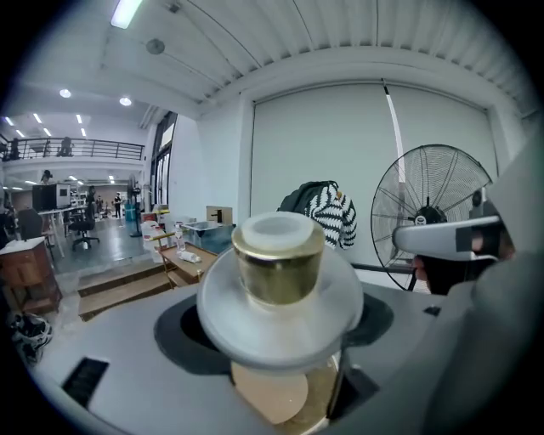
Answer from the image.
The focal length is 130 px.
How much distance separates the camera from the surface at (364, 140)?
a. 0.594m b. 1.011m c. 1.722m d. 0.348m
b

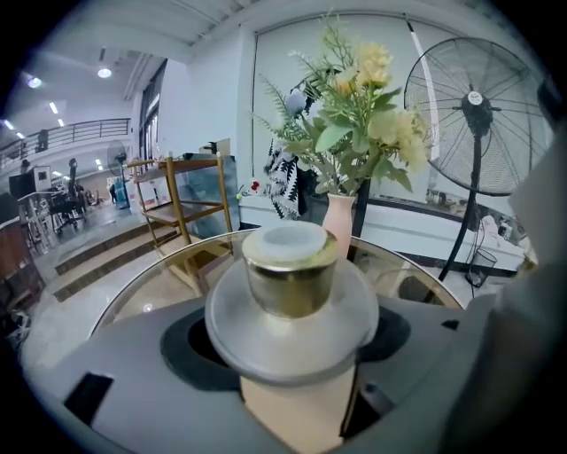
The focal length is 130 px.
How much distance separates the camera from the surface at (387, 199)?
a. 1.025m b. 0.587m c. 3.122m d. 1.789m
a

